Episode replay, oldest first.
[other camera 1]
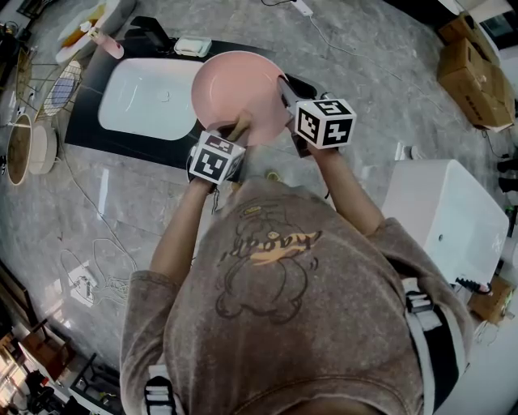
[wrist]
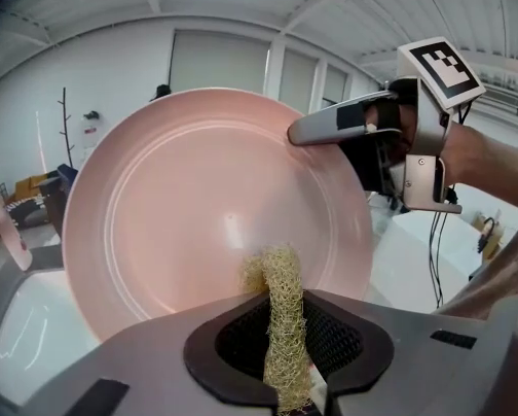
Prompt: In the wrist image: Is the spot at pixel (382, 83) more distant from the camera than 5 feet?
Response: Yes.

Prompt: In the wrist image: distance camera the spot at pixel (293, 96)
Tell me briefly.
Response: Close to 8.5 feet.

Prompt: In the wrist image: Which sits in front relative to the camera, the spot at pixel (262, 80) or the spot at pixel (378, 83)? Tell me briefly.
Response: The spot at pixel (262, 80), by the look of it.

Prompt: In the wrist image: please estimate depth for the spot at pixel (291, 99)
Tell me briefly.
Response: Maybe 8.6 feet.

